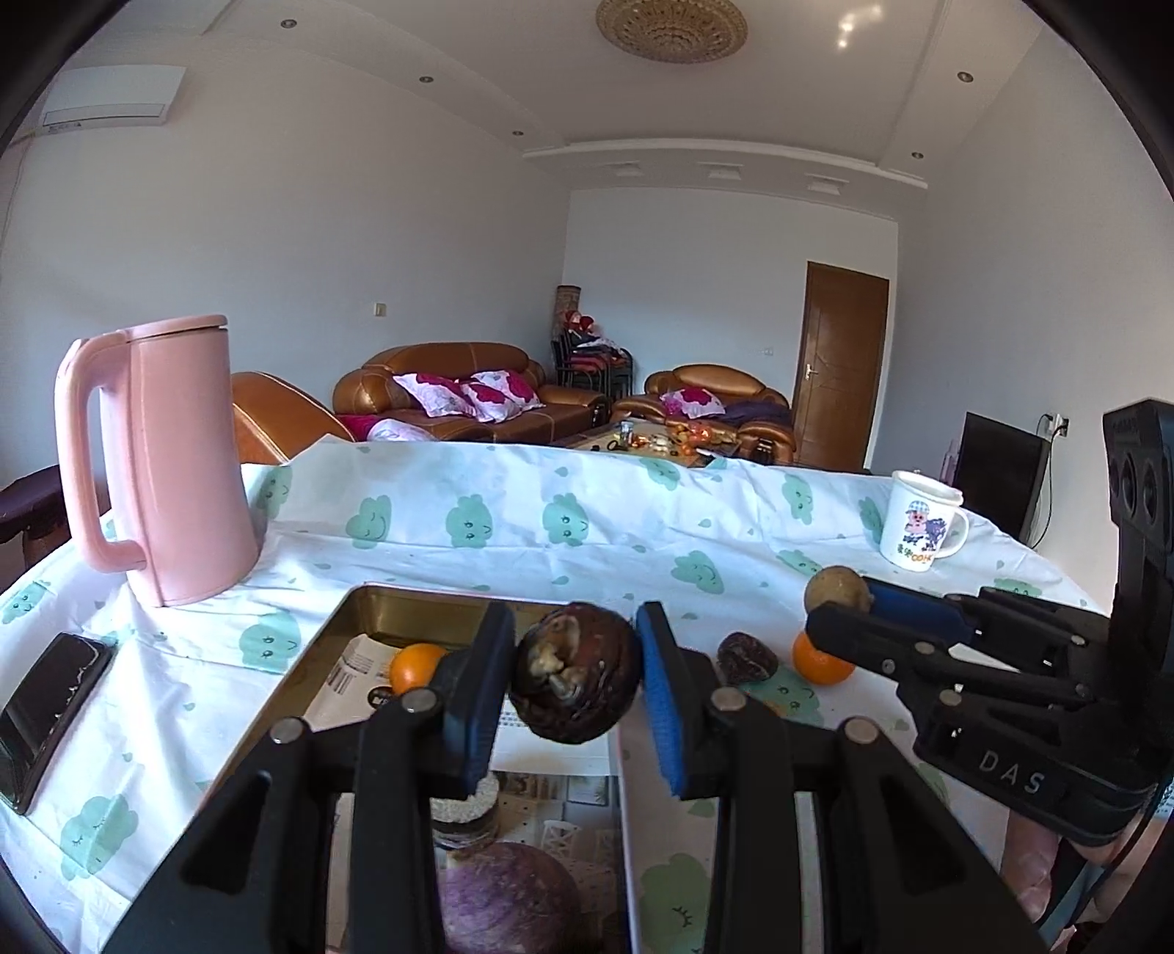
For a 0.01 metres opening, is the dark wrinkled fruit located at (577, 664) narrow enough? True or false?
False
Say which is more distant from the camera: the dark wrinkled fruit located at (577, 664) or the orange located at (817, 667).
The orange
I'd like to know the distance between the orange located at (817, 667) and the dark wrinkled fruit located at (577, 664). (Unit: m)
About 0.217 metres
